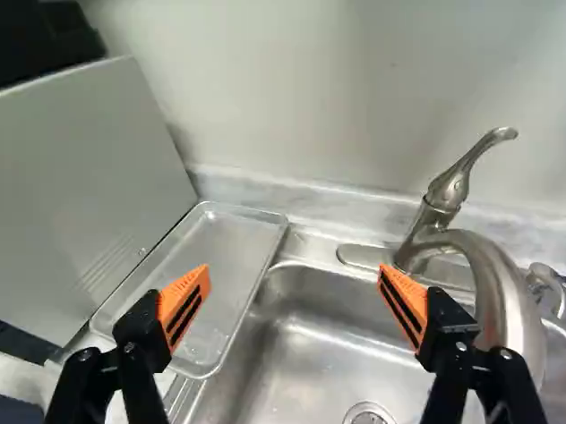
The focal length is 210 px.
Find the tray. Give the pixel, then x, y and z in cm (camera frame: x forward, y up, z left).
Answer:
(227, 257), at (43.7, -9.3, 11.3)

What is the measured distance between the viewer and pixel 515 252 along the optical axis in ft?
1.255

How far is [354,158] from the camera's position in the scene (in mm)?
404

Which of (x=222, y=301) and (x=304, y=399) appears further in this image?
(x=304, y=399)

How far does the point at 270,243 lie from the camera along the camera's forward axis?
450mm

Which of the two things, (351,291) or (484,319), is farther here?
(351,291)

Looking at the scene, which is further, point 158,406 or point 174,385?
point 174,385

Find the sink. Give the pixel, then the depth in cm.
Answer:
(312, 354), 46.8 cm

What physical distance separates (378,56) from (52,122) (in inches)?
16.54

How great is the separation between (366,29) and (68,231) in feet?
1.569

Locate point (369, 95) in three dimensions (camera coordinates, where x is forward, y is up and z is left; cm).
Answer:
(32.9, 18.0, -13.4)

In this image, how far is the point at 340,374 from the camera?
43.9 centimetres

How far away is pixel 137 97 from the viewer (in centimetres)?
34.9

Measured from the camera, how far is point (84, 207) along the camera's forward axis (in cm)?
30.6

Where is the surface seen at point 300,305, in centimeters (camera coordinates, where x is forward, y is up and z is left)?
(48.7, -21.8, -4.1)

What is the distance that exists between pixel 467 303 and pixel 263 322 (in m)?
0.380

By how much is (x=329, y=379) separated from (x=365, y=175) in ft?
1.430

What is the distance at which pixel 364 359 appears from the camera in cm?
45.2

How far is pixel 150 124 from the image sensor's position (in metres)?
0.381
